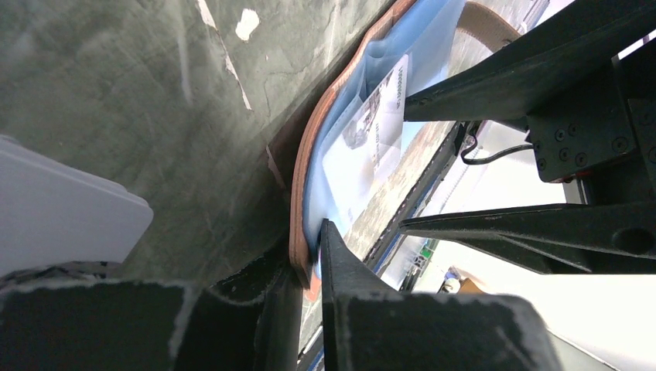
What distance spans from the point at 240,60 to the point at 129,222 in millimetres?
45

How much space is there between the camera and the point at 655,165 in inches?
4.78

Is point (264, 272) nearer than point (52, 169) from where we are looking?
No

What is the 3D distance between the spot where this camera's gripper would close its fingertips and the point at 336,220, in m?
0.01

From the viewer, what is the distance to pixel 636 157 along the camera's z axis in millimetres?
131

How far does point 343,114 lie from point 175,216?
68 mm

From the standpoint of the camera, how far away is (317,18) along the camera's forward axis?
96 millimetres

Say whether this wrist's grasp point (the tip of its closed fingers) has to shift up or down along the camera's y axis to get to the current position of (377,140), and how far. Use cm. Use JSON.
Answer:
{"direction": "up", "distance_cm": 3.9}

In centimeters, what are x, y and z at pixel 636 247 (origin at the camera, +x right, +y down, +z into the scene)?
(9.7, 1.9, 10.4)

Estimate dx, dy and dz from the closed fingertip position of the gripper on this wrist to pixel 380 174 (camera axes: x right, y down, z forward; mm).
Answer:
(36, -25, 36)

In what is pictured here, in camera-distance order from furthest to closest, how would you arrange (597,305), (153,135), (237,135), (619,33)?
(597,305) > (619,33) > (237,135) > (153,135)

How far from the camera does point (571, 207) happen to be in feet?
0.39

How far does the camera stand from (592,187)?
152 millimetres

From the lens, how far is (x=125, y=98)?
62 millimetres

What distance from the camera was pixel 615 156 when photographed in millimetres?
134

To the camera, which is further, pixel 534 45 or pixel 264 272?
pixel 534 45

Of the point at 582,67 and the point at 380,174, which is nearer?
the point at 582,67

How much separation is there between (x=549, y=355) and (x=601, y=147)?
14.8 cm

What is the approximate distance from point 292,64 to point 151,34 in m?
0.04

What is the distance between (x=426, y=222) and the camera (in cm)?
14.4

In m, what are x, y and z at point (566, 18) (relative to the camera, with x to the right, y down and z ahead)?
(0.090, -0.063, 0.124)

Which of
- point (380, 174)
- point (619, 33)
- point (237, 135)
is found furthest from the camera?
point (380, 174)

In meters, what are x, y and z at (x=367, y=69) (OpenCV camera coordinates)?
(0.015, -0.044, 0.125)

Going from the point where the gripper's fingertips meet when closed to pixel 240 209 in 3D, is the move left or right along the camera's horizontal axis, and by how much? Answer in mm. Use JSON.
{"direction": "left", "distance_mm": 22}

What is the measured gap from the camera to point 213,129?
0.08 metres

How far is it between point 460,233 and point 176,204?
4.29 inches

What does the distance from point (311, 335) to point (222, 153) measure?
231 mm
